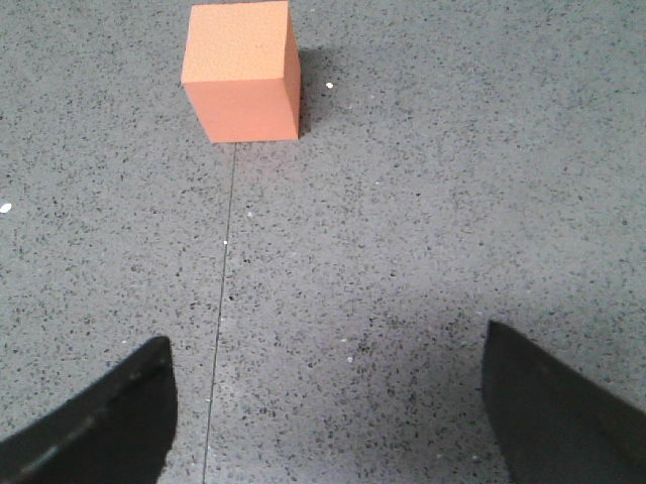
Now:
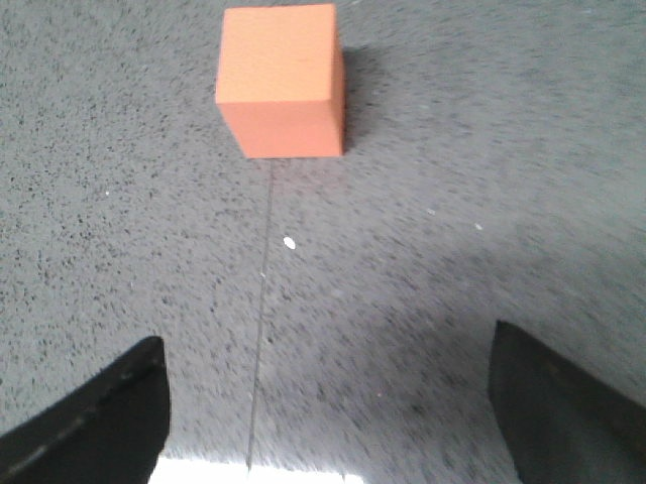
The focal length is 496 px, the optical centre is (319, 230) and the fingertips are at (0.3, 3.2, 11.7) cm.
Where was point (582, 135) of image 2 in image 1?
[509, 116]
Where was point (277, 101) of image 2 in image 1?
[236, 80]
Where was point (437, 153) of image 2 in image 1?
[383, 135]
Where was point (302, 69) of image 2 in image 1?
[259, 53]
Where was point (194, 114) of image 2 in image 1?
[163, 106]
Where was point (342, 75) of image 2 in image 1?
[298, 68]
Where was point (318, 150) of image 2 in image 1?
[276, 133]
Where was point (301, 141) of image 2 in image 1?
[260, 123]
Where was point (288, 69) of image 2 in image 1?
[247, 53]
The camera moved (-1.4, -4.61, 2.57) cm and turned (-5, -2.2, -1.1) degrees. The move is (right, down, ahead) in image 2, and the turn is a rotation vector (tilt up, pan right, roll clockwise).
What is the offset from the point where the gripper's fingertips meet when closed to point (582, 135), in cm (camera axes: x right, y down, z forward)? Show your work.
In image 1: (509, 116)
Lens distortion: small
Without the rotation = (509, 116) rotated by (5, 2.2, 1.1) degrees = (539, 71)
Parallax in y = 71 − 135 = -64 px
Pixels from centre = 71 − 230 = -159 px
Depth = (focal length × move down − pixels from centre × move ahead) ÷ parallax = (496 × (-4.61) − (-159) × 2.57) ÷ (-64) = (-2286.56 − (-408.63)) ÷ (-64) = -1877.93 ÷ (-64) = 29.3 cm
Right of the camera ≈ 15.3 cm
Down from the camera ≈ -5.6 cm
Offset = (right, down, depth) − fingertips = (15.3, -5.6, 29.3) − (0.3, 3.2, 11.7) = (15.0, -8.8, 17.6) cm
Would closing now pinch that exact spot? no
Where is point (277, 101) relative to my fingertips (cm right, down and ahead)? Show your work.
In image 1: (236, 80)
Lens distortion: small
Without the rotation = (236, 80) rotated by (5, 2.2, 1.1) degrees = (257, 31)
Parallax in y = 31 − 101 = -70 px
Pixels from centre = 31 − 230 = -199 px
Depth = (focal length × move down − pixels from centre × move ahead) ÷ parallax = (496 × (-4.61) − (-199) × 2.57) ÷ (-70) = (-2286.56 − (-511.43)) ÷ (-70) = -1775.13 ÷ (-70) = 25.4 cm
Right of the camera = (x − centre x) × depth ÷ focal length = (277 − 319) × 25.4 ÷ 496 = -2.2 cm
Down from the camera = (y − centre y) × depth ÷ focal length = (101 − 230) × 25.4 ÷ 496 = -6.6 cm
Offset = (right, down, depth) − fingertips = (-2.2, -6.6, 25.4) − (0.3, 3.2, 11.7) = (-2.5, -9.8, 13.7) cm
Would closing now pinch that exact spot? no
